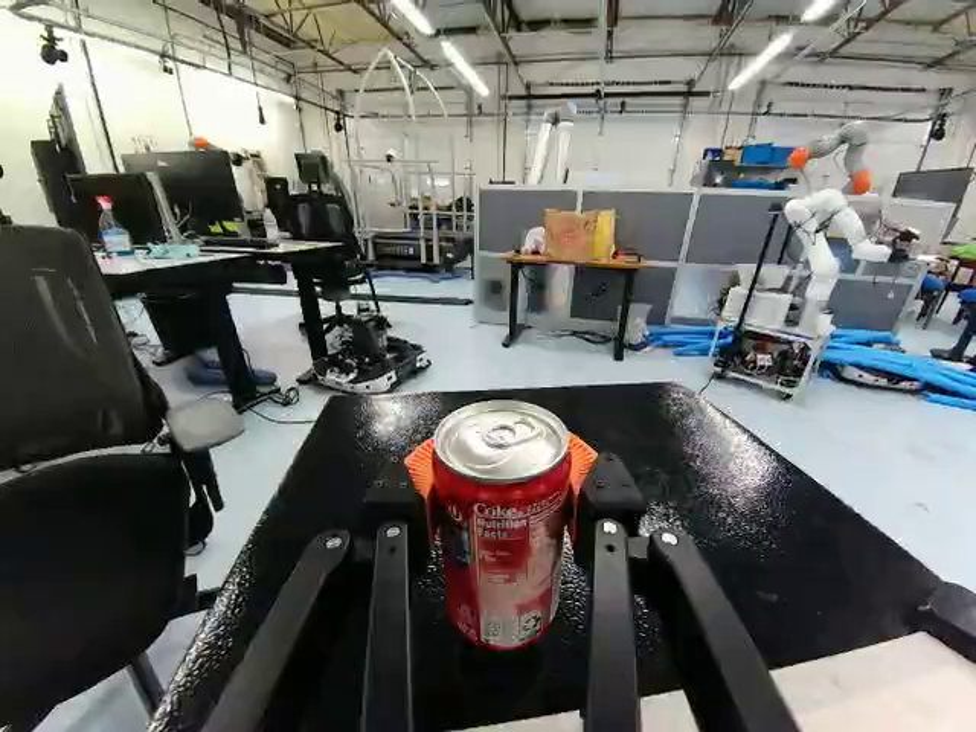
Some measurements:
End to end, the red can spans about 4.5 inches.
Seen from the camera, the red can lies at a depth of 5.7 inches.
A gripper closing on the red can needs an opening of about 2.0 inches.
